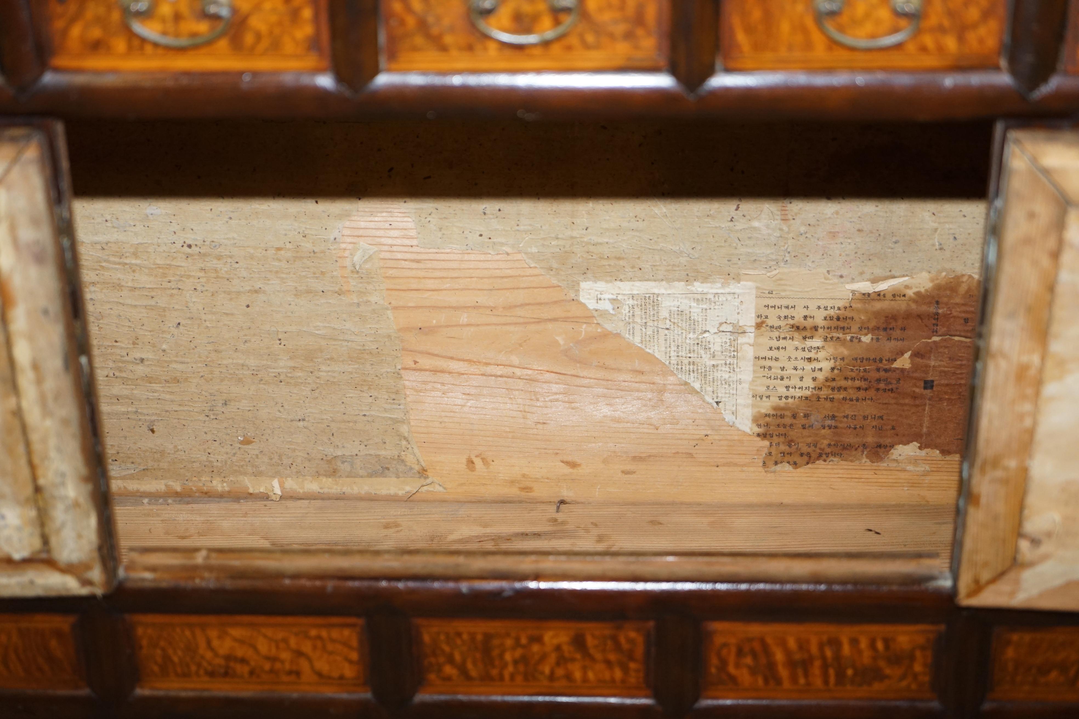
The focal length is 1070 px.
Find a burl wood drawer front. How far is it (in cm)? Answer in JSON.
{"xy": [249, 653], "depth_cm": 57.9}
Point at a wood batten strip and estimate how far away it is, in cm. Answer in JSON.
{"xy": [519, 568], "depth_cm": 55.5}
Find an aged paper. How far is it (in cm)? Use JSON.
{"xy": [689, 334], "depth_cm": 70.2}
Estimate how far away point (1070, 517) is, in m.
0.510
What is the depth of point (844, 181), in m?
0.674
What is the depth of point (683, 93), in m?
0.484
